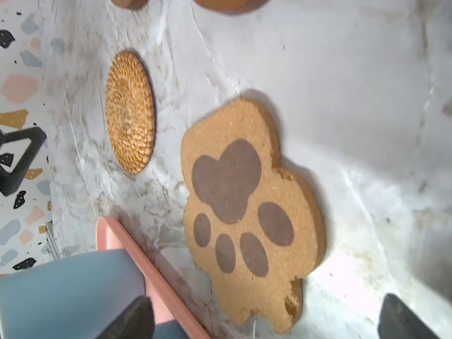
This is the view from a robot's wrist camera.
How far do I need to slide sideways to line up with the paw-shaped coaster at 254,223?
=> left: 0.7cm
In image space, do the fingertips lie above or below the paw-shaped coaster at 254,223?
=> below
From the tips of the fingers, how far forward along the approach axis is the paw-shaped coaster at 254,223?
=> 5.7cm
